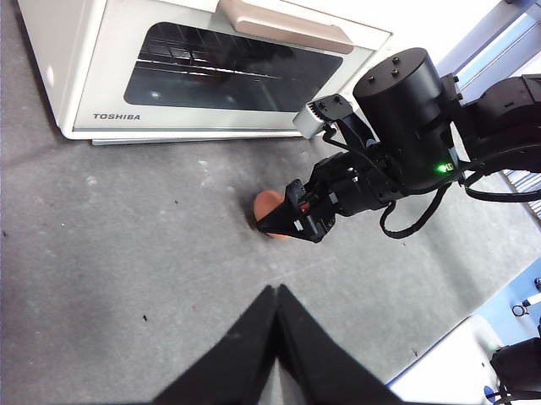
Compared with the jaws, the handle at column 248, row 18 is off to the left.
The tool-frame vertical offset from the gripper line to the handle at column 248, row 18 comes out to ten centimetres up.
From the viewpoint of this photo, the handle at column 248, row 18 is twenty-seven centimetres away.
